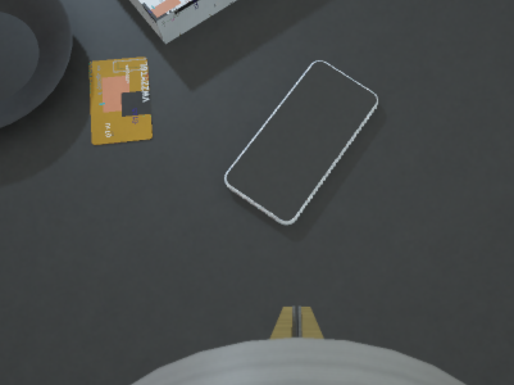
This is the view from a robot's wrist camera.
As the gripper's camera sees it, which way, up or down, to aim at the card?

up

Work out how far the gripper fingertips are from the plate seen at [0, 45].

43.6 cm

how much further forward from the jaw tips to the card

30.3 cm

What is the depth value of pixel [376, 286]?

35.6 cm

